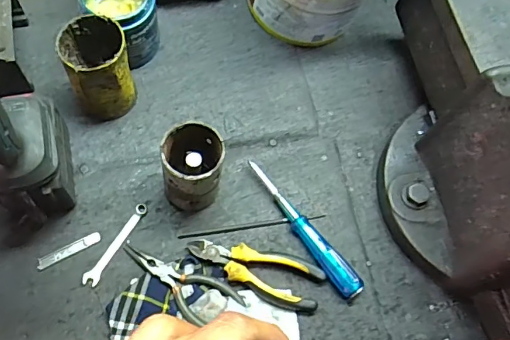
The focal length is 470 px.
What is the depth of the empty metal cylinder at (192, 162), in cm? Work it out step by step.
Edge pixels: (191, 121), (191, 213)
Actual size across the line of sight ≈ 10.3 cm
Size in the image = 213 - 121 = 92 px
Distance from the camera = focal length × actual size / size in the image = 470 × 10.3 / 92 = 52.6 cm
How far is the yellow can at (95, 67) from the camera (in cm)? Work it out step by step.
Edge pixels: (79, 15), (122, 117)
Actual size across the line of sight ≈ 13.3 cm
Size in the image = √((122 - 79)² + (117 - 15)²) = 111 px
Distance from the camera = focal length × actual size / size in the image = 470 × 13.3 / 111 = 56.3 cm
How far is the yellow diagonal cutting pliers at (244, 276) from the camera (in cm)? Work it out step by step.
Edge pixels: (197, 241), (322, 282)
Actual size across the line of sight ≈ 14.9 cm
Size in the image = √((322 - 197)² + (282 - 241)²) = 132 px
Distance from the camera = focal length × actual size / size in the image = 470 × 14.9 / 132 = 53.1 cm
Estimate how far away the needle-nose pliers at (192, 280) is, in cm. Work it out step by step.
Edge pixels: (126, 253), (242, 298)
Actual size across the line of sight ≈ 14.0 cm
Size in the image = √((242 - 126)² + (298 - 253)²) = 124 px
Distance from the camera = focal length × actual size / size in the image = 470 × 14.0 / 124 = 53.1 cm
